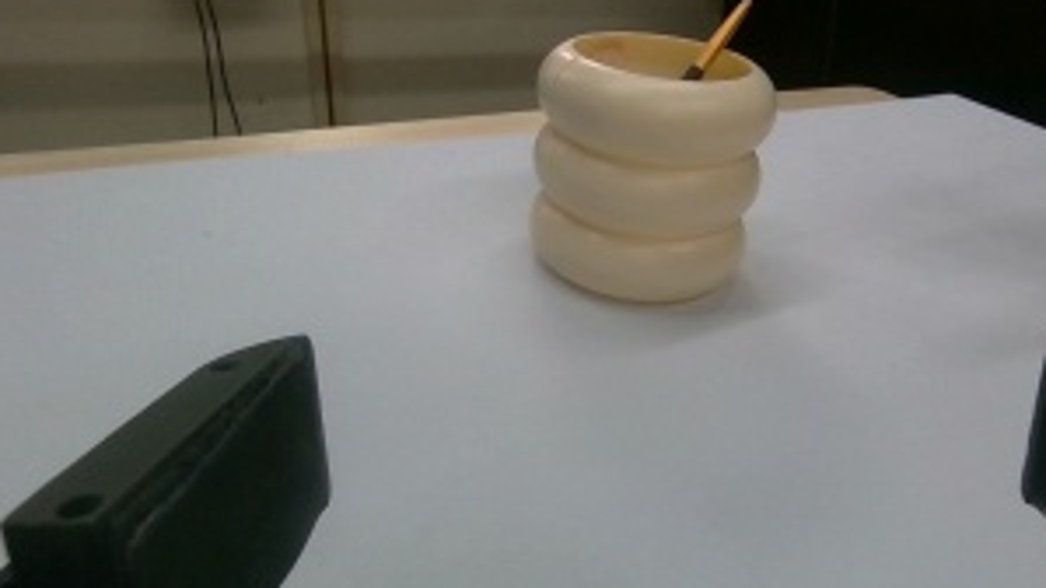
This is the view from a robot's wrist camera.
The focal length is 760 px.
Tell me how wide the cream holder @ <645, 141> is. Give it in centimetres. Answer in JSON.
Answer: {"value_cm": 9.4}
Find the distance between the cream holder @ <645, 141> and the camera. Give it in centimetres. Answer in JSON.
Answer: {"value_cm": 29.3}
